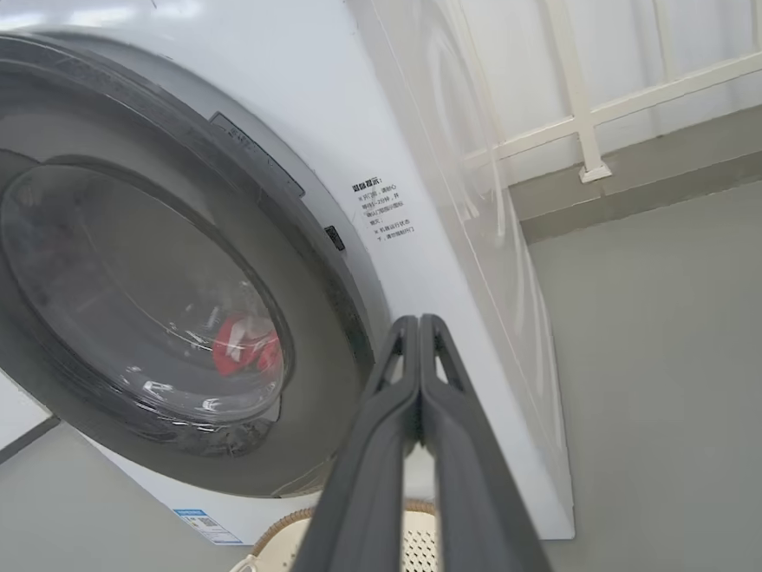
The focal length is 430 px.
### What's the minimum gripper opening that fits around the warning sticker at pixel (381,201)? No need to be exact.
0.03 m.

### Please tell me the depth of the warning sticker at pixel (381,201) as seen from the camera. No need to be exact.
0.30 m.

### Guess the length of the warning sticker at pixel (381,201). No need to be exact.
0.05 m.

